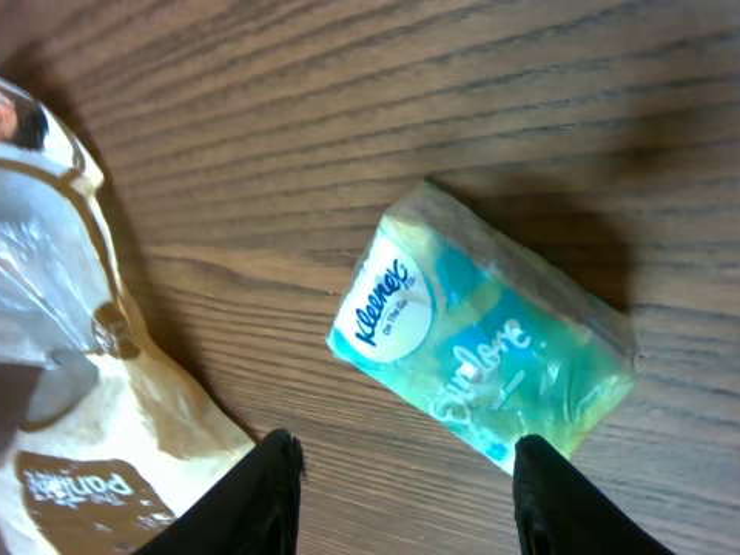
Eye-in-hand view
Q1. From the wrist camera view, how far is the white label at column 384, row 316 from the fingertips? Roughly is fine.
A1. 4 cm

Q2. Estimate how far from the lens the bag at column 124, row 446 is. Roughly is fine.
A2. 19 cm

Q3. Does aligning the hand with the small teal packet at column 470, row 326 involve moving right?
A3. yes

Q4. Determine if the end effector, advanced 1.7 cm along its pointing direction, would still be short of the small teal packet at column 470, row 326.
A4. yes

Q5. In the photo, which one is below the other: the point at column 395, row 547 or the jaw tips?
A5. the point at column 395, row 547

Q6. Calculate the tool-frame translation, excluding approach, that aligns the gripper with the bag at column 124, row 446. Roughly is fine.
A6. 12 cm left; 7 cm down

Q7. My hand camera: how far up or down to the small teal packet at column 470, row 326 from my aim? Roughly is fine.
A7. 1 cm up

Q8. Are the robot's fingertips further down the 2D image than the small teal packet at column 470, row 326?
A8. yes

